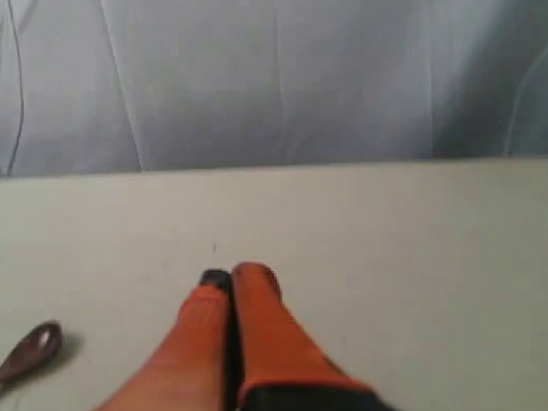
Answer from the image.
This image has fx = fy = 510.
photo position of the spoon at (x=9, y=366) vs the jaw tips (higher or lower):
lower
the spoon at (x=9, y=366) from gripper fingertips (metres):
0.400
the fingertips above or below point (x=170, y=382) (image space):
above
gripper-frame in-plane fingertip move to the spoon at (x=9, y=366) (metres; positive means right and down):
(-0.185, 0.241)
